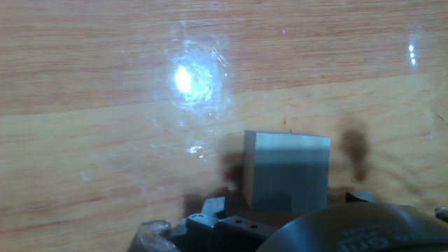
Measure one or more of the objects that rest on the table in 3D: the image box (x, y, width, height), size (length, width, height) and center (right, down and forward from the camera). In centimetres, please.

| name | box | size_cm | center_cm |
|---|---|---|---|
| gray metal cube | [243, 131, 87, 82] | [6.3, 6.0, 5.8] | [4.9, 3.5, 27.3] |

